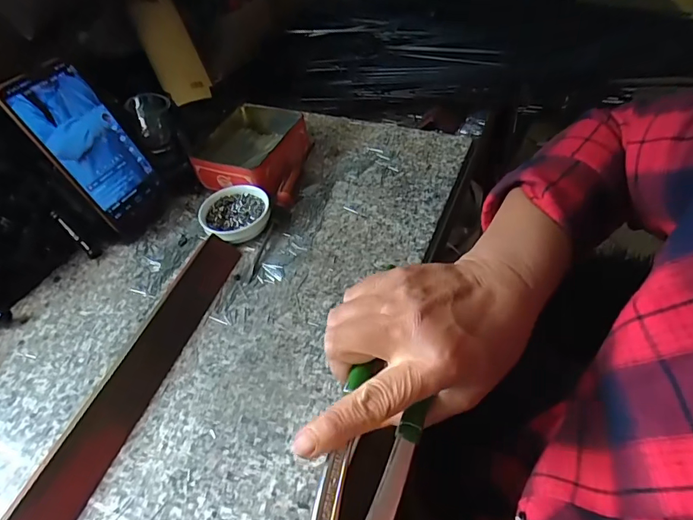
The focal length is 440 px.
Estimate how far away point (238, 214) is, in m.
0.451
